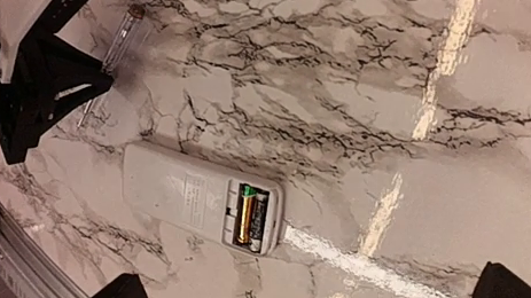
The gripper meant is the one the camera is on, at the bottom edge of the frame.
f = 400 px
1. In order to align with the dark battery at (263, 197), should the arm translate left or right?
Left!
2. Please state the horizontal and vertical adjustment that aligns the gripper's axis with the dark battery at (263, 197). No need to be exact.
Move 28 millimeters left and 80 millimeters down.
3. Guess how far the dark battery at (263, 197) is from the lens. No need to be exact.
I'd say 247 millimeters.
